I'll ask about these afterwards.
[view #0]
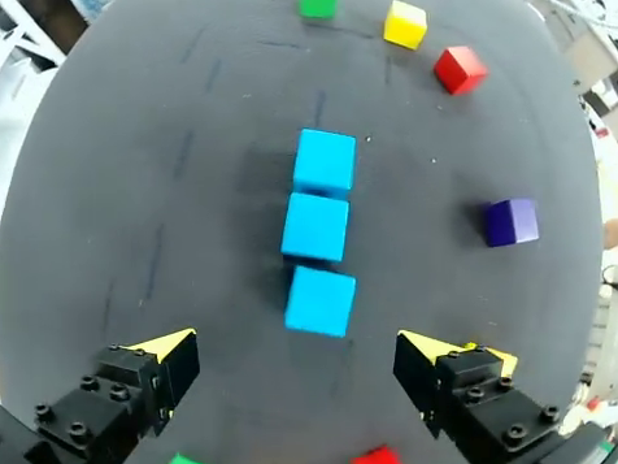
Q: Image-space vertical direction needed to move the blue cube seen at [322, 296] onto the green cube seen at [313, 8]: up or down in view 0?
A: Up.
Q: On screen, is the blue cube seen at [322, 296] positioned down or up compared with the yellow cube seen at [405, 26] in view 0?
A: Down.
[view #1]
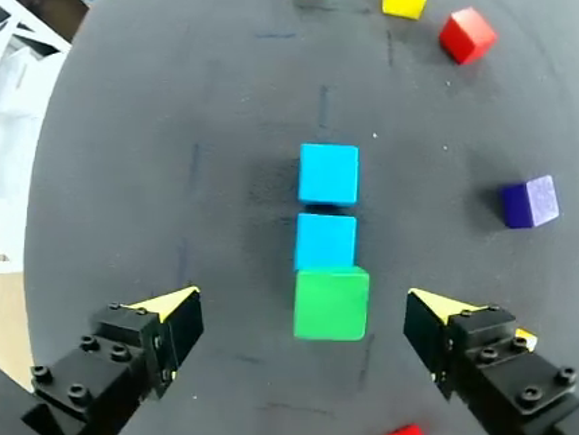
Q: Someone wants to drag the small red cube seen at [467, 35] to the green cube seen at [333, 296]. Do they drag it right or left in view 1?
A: Left.
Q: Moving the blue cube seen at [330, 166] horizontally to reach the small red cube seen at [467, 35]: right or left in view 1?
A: Right.
